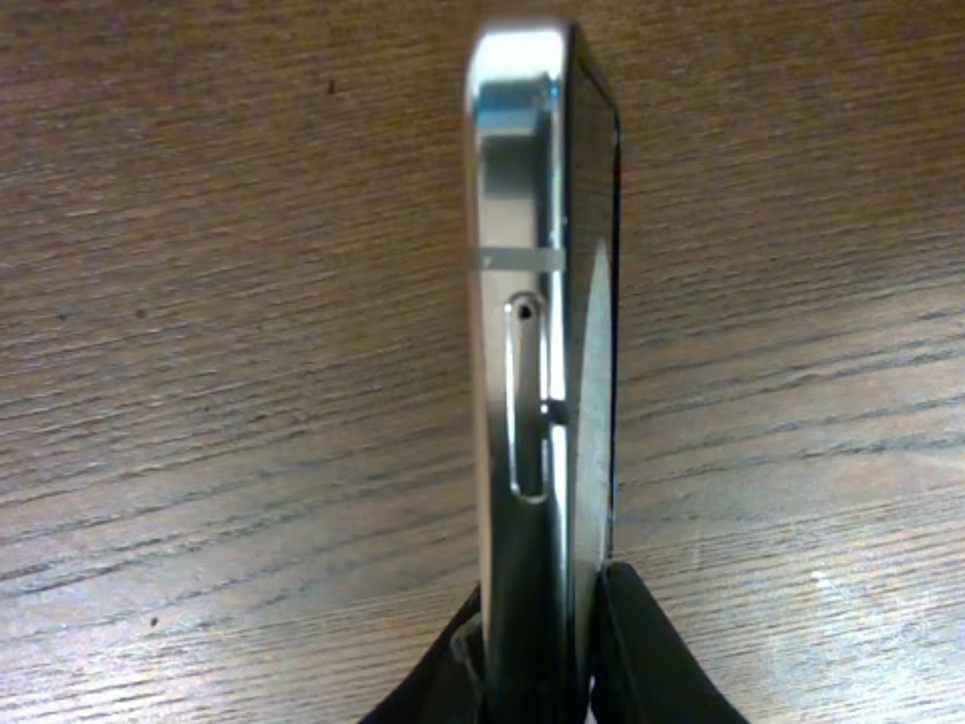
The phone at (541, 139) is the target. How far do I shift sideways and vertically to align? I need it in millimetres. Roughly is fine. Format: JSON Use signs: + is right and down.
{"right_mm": -2, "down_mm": -65}
